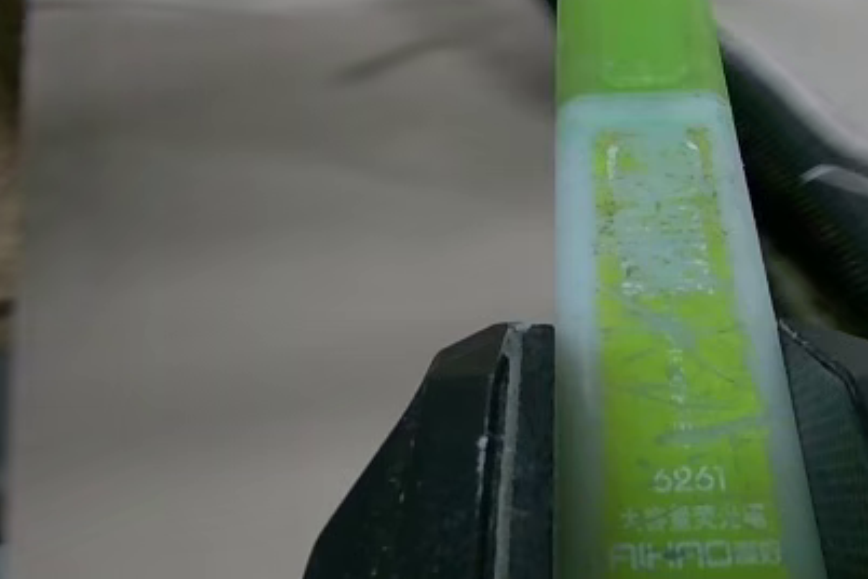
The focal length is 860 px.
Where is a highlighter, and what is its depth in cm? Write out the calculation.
Position in the image: (663, 372)
Edges: (559, 340), (776, 330)
Size in pixels = √((776 - 559)² + (340 - 330)²) = 217 px
Real size ≈ 2.2 cm
Distance = focal length · real size / size in pixels = 860 · 2.2 / 217 = 8.7 cm
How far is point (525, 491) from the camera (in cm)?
6.8
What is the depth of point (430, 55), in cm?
31.0
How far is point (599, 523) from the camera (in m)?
0.075
